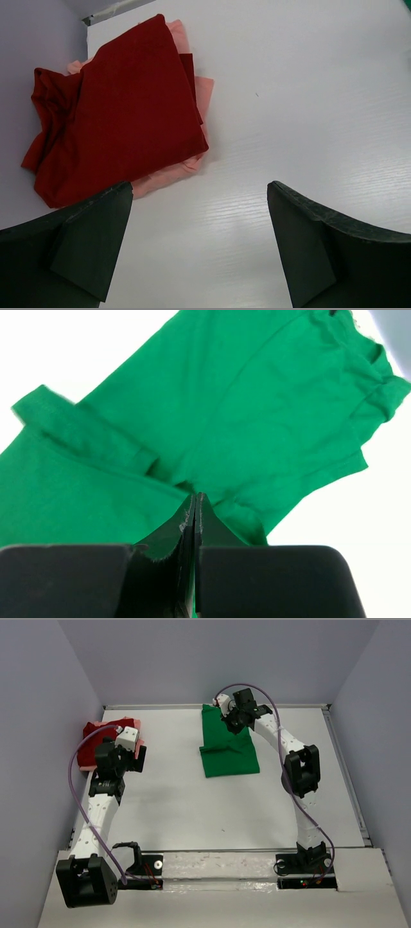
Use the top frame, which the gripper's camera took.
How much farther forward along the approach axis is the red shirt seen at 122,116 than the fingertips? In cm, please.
Looking down the gripper's axis, the fingertips are behind the red shirt seen at 122,116 by 17.3 centimeters.
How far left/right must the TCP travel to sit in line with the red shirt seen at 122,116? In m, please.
Compared with the fingertips, the red shirt seen at 122,116 sits off to the side by 0.107 meters to the left.
